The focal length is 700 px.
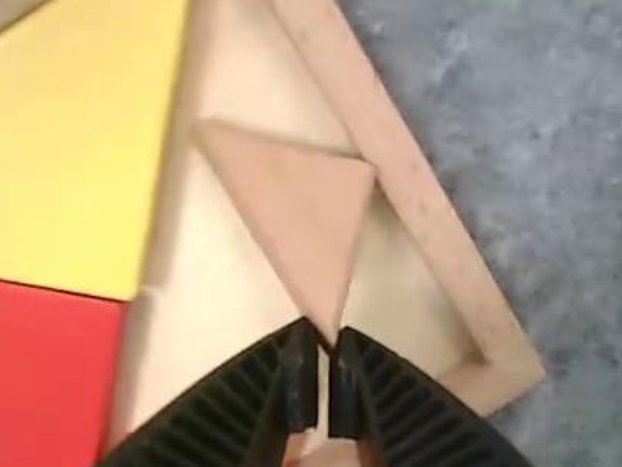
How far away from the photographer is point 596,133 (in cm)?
14.3

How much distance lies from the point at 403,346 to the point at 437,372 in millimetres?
10

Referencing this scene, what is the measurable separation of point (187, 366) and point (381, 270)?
4.5 cm

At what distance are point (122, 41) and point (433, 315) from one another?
0.267 feet

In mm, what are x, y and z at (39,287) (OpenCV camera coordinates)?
(-51, 10, 136)

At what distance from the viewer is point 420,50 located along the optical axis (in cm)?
13.4

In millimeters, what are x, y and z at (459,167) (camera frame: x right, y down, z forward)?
(30, -13, 142)

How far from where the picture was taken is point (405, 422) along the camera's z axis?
103mm

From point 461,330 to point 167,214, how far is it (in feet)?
0.22

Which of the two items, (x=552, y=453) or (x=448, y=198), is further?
(x=552, y=453)

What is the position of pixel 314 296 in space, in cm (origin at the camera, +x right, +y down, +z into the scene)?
(0.1, 1.1, 12.9)

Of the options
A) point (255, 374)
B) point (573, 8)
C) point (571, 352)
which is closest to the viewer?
point (255, 374)

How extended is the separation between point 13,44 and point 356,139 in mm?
61

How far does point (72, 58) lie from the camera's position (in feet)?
0.41

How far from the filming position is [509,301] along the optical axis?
0.499ft

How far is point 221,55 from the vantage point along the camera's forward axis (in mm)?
131

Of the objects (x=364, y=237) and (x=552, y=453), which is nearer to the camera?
(x=364, y=237)

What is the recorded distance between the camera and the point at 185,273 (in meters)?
0.14

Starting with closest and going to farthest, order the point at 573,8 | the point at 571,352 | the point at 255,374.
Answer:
the point at 255,374, the point at 573,8, the point at 571,352

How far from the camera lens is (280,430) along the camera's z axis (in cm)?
11.0

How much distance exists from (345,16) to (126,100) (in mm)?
43

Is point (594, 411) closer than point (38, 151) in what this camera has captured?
No

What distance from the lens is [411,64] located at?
135mm
